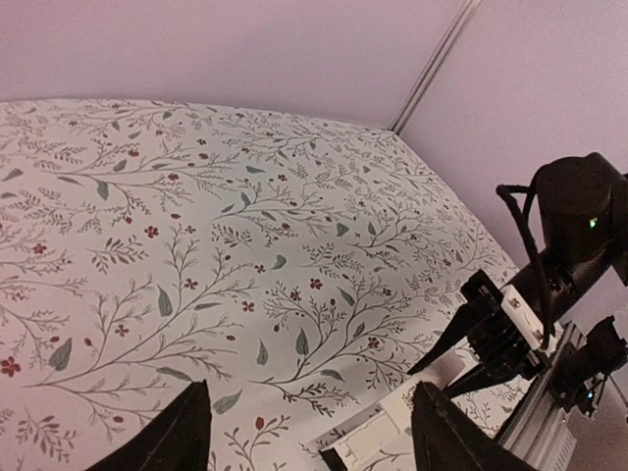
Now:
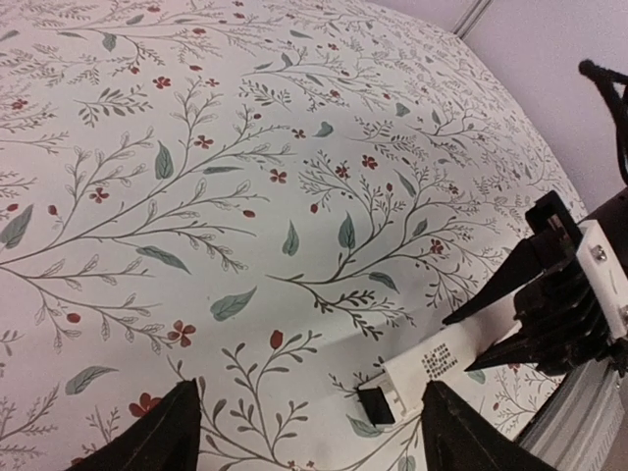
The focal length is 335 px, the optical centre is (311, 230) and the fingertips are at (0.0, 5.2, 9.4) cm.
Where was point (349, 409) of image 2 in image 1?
[316, 465]
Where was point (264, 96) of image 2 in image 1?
[231, 238]
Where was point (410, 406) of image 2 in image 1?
[360, 457]
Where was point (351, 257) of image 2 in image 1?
[307, 361]
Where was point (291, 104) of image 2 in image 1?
[252, 242]
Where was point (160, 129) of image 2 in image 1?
[157, 274]
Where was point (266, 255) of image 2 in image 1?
[246, 366]
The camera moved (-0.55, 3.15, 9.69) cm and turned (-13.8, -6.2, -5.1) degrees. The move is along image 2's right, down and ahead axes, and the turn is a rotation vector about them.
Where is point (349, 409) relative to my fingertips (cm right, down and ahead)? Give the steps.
Same point in image 1: (316, 465)
Lens distortion: too large to triangulate
Depth by eye ≈ 18.0 cm
Right of the camera ≈ 2.3 cm
Down from the camera ≈ 10.7 cm
Offset = (right, down, depth) - fingertips = (2.3, 10.7, 18.0) - (0.0, 5.2, 9.4) = (2.3, 5.5, 8.6) cm
Between the fingers? no
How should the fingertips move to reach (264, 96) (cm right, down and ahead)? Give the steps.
Same point in image 1: (231, 238)
Lens distortion: too large to triangulate
Depth by eye ≈ 28.7 cm
Right of the camera ≈ -4.3 cm
Down from the camera ≈ -12.2 cm
Offset = (right, down, depth) - fingertips = (-4.3, -12.2, 28.7) - (0.0, 5.2, 9.4) = (-4.3, -17.4, 19.3) cm
Between the fingers? no
